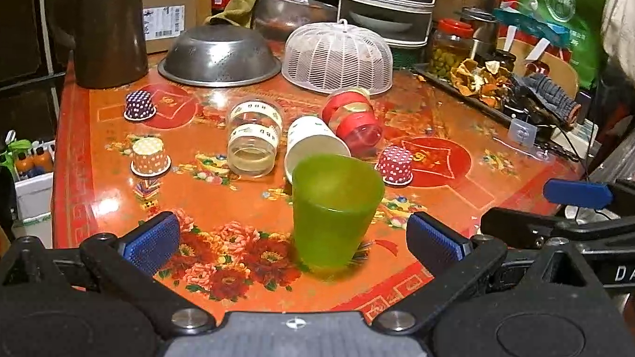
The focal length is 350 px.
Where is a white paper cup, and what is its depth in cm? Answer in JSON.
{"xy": [314, 142], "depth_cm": 36.3}
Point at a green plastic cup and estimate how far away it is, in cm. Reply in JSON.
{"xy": [335, 215], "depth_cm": 24.8}
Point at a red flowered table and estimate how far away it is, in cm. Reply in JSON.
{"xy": [105, 168], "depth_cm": 38.8}
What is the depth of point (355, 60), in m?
0.61
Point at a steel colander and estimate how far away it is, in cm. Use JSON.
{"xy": [220, 55], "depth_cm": 63.9}
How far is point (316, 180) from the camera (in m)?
0.29
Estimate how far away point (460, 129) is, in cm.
56.2
